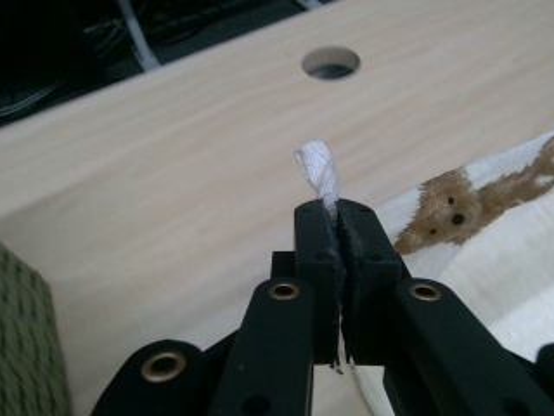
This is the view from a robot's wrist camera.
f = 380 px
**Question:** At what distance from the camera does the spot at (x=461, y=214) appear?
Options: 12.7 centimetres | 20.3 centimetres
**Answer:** 12.7 centimetres

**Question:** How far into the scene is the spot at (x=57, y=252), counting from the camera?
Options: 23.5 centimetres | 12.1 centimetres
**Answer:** 23.5 centimetres

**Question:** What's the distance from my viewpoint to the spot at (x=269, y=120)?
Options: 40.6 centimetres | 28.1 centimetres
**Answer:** 28.1 centimetres

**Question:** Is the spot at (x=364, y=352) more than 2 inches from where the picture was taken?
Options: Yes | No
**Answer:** Yes

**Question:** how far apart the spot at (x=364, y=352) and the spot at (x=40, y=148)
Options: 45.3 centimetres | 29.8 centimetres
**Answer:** 29.8 centimetres

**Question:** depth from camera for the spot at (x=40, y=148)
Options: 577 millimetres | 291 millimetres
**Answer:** 291 millimetres

